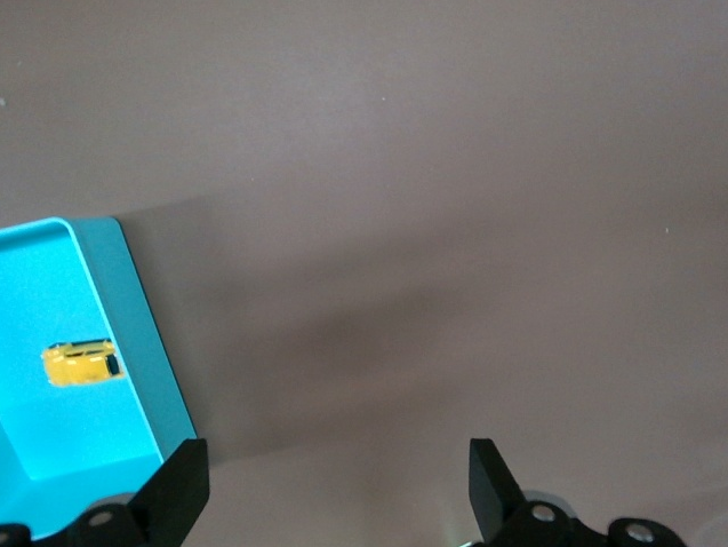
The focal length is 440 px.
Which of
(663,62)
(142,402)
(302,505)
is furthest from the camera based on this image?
(302,505)

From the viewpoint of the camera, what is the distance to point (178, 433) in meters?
0.515

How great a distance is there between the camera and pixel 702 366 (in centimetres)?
57.4

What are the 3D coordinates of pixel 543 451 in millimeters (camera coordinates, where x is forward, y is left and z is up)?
(595, -245, -243)

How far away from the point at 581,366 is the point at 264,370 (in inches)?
15.94

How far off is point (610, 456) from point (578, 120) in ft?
1.473

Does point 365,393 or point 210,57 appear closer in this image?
point 210,57

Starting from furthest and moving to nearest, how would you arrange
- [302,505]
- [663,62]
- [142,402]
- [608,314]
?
[302,505], [608,314], [663,62], [142,402]

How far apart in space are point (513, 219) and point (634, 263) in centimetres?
16.6

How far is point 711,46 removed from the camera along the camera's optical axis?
1.571ft

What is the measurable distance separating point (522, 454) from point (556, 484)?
2.87 inches

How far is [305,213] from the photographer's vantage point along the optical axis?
0.505 m

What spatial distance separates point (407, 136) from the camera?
19.25 inches

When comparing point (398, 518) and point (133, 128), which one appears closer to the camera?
point (133, 128)

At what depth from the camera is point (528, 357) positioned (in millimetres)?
560

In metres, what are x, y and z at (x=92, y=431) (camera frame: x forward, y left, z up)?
(0.562, 0.347, -0.202)

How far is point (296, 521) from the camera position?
1.991 ft

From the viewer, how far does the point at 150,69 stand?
18.23 inches

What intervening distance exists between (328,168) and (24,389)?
1.522 ft

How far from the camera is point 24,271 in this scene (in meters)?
0.510

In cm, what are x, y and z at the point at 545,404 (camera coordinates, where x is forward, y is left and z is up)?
(57.8, -24.0, -17.3)

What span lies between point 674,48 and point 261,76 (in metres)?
0.448
